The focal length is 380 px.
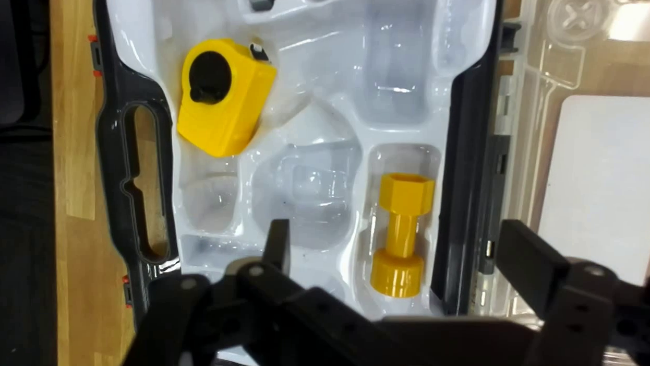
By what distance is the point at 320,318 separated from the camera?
87 mm

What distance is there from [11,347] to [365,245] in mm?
1645

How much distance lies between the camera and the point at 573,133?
228mm

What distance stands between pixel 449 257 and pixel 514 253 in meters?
0.060

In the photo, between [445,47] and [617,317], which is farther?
[445,47]

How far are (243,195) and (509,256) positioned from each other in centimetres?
14.2

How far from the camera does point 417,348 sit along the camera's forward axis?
7.9 centimetres

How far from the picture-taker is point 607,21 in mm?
210

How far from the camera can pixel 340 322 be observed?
0.281 feet

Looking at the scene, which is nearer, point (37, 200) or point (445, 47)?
point (445, 47)

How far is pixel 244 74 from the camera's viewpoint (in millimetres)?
209

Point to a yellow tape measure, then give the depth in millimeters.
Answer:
(227,116), 214 millimeters

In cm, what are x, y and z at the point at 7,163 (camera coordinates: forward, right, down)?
(113.3, -94.0, -5.9)

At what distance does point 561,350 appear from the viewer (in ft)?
0.245

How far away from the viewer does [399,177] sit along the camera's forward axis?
0.645 ft

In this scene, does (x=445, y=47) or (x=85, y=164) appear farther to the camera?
(x=85, y=164)

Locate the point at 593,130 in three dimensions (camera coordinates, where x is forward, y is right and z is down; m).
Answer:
(0.226, 0.158, -0.031)

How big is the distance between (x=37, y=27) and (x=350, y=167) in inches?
9.94
